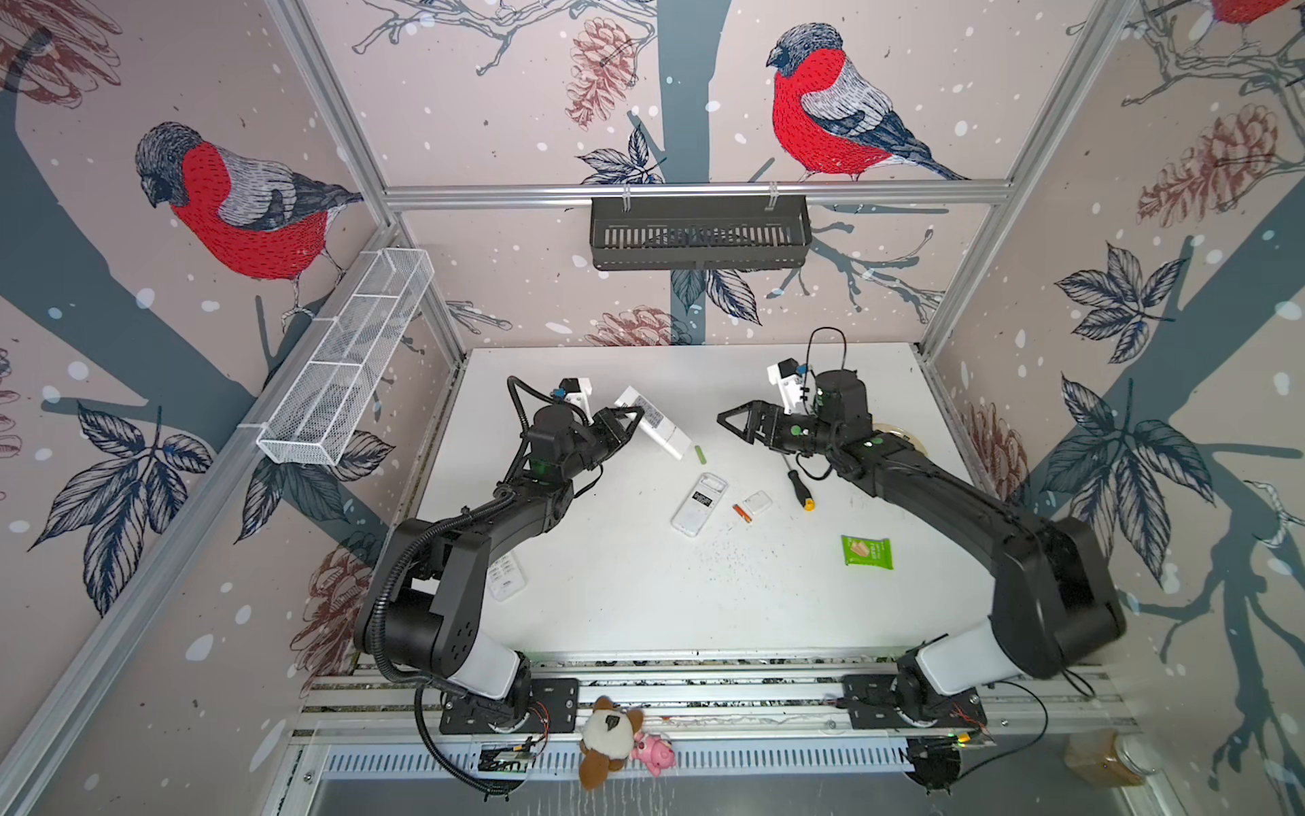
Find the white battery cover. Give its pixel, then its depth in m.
(758, 501), 0.960 m
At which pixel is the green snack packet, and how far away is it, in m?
(857, 551), 0.889 m
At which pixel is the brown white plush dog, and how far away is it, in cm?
(609, 732), 69.1 cm
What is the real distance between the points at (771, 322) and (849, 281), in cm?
20.0
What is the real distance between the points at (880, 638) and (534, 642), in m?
0.569
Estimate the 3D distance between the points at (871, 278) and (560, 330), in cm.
74.3
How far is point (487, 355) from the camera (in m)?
1.238
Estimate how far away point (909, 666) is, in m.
0.666
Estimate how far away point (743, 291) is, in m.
1.154
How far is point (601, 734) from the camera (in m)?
0.691
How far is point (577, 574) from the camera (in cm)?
87.4
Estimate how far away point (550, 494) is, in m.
0.672
